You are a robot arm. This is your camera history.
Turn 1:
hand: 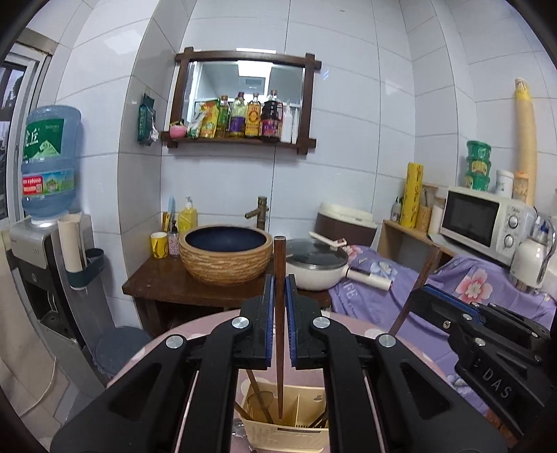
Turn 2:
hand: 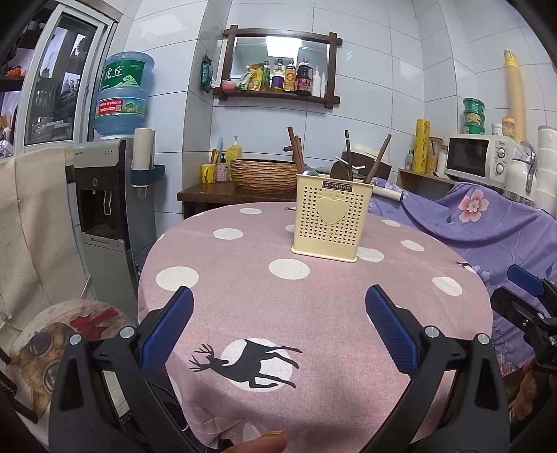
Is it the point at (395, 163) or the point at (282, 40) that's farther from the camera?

point at (395, 163)

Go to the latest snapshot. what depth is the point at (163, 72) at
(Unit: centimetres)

74.3

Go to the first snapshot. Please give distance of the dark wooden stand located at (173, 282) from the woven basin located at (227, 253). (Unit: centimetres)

26.3

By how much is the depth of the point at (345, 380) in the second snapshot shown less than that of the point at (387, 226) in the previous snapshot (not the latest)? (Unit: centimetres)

104.4

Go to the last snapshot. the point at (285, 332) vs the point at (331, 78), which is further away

point at (331, 78)

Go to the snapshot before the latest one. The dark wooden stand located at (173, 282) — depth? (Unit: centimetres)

73.2

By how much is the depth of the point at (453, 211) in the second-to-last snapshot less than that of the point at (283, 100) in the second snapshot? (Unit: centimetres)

42.0

